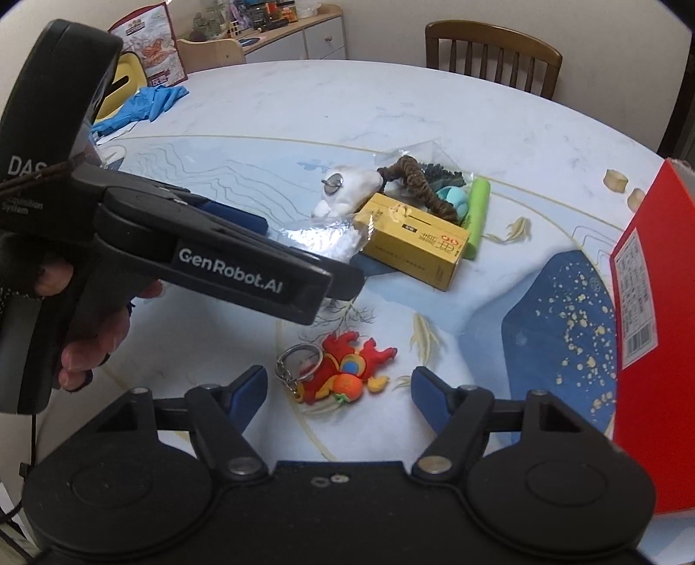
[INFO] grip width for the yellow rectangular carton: 4.2 centimetres
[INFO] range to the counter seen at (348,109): 36.0 centimetres
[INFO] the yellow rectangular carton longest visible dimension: 7.0 centimetres
